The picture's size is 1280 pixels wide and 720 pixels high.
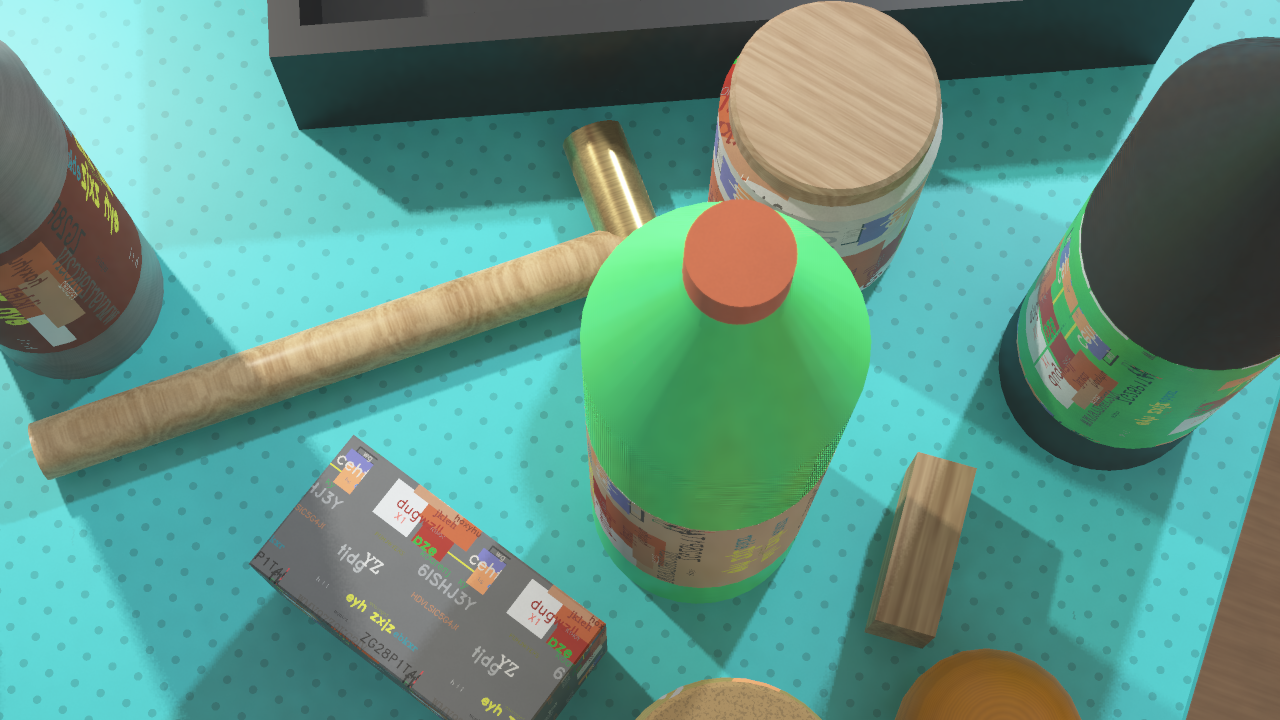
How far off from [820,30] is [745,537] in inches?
7.73

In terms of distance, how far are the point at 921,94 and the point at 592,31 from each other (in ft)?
0.47

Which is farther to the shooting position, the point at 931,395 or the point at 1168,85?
the point at 931,395

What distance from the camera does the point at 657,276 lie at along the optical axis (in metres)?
0.55

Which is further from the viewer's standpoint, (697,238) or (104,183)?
(104,183)

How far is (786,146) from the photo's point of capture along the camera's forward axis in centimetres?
71.9

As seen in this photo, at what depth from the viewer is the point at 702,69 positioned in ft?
2.73

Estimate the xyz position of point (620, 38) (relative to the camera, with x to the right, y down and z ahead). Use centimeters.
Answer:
(-0.8, -13.1, 79.7)

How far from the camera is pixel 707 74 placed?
83.9 cm

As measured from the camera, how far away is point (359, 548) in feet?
2.40

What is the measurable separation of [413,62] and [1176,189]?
338 mm

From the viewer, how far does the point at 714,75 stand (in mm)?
840

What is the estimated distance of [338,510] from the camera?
73.5cm

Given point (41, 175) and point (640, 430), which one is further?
point (41, 175)

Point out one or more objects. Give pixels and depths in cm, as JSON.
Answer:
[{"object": "bottle", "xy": [716, 393], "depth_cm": 55.2}, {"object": "jar", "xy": [831, 128], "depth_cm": 72.1}]

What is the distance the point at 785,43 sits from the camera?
730mm

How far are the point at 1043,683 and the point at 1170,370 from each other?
136 millimetres

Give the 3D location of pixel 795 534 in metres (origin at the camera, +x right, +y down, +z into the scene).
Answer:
(0.060, 0.067, 0.755)
